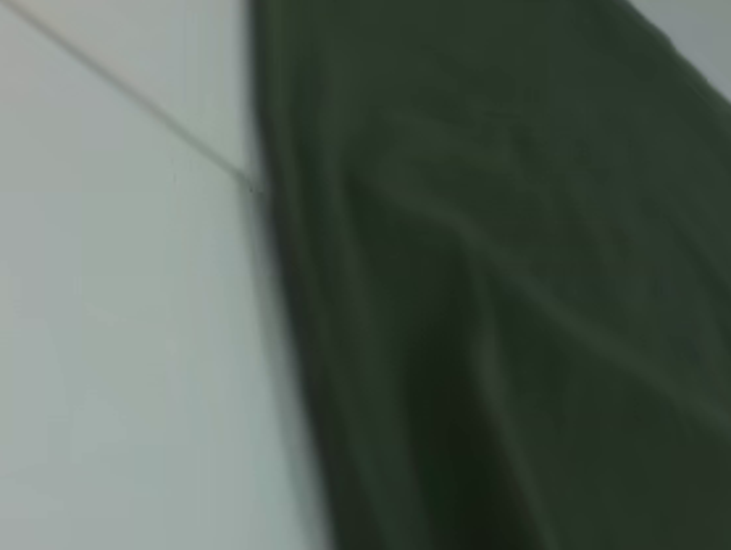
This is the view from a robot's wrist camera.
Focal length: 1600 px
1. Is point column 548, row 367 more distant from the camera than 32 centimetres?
yes
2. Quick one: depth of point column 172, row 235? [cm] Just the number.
33.9
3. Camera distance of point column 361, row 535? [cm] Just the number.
31.9
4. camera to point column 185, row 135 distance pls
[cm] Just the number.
36.7
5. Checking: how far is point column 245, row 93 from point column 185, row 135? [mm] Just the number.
37
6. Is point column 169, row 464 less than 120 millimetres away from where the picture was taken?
no
